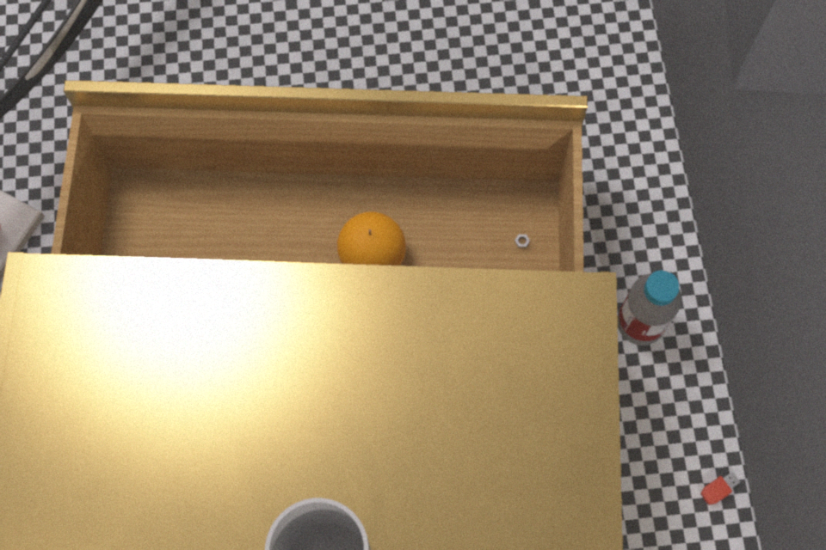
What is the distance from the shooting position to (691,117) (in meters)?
2.127

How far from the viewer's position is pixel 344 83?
1.260 metres

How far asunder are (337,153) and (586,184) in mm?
265

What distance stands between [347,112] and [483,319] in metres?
0.251

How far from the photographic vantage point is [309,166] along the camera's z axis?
46.78 inches

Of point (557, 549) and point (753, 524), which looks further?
point (753, 524)

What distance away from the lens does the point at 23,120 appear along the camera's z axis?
1247mm

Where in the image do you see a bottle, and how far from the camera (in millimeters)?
[650, 308], 1077 millimeters

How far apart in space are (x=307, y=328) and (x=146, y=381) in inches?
5.49

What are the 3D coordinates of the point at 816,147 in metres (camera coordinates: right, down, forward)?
(0.729, -0.231, 2.105)

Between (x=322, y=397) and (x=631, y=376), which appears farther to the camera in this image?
(x=631, y=376)

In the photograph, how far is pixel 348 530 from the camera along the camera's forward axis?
91.7cm

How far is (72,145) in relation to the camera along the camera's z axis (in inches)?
42.75

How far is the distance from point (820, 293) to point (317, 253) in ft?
3.796

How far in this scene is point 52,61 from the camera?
44.85 inches

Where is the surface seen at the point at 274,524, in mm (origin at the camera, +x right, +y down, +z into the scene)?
(-97, 175, 813)

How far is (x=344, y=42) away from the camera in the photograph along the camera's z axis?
1278mm

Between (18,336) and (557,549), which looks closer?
(557,549)
